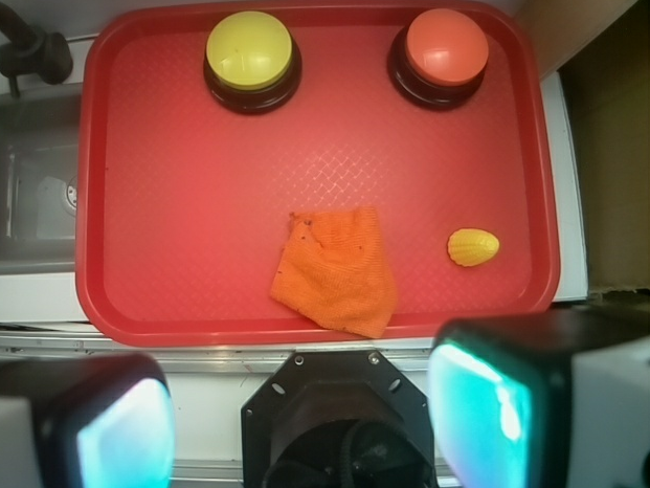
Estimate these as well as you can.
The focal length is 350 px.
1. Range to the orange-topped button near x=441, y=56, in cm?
28.7cm or so.
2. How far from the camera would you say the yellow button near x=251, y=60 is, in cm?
That's 27.6cm.
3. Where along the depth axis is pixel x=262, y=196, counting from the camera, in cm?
It's 29.8cm away.
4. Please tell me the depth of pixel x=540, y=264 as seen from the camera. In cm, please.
I'd estimate 30.5cm.
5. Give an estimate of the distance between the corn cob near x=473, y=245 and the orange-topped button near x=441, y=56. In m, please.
It comes to 0.160m.
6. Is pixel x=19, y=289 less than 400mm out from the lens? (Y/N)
Y.
